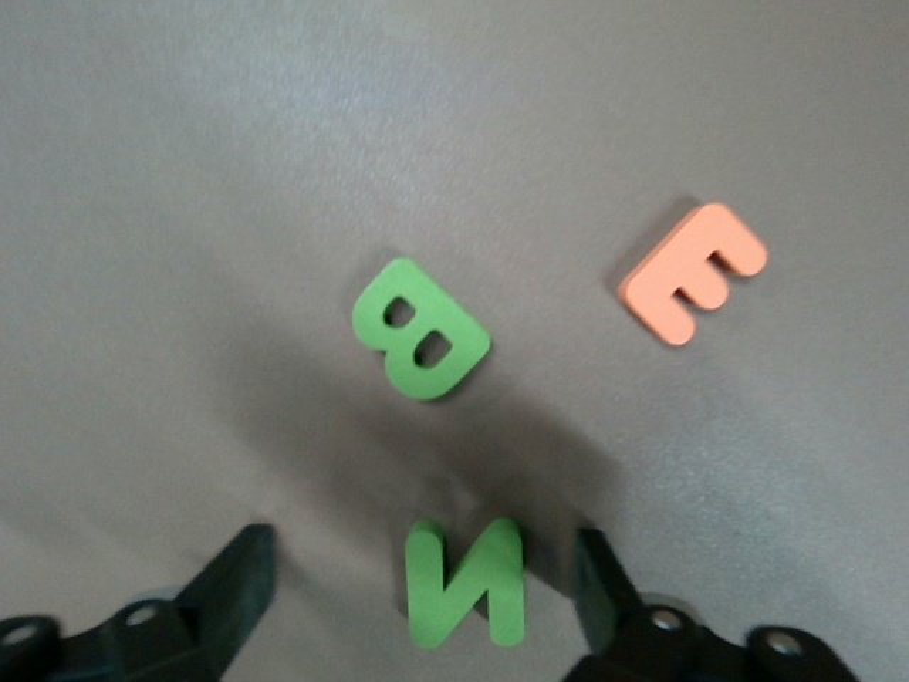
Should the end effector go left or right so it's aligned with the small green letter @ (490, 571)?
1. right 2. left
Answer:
1
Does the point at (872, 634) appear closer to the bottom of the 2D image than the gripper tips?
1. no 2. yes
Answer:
2
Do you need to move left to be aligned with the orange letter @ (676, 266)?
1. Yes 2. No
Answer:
2
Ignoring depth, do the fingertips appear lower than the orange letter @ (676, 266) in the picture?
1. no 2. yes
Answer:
2
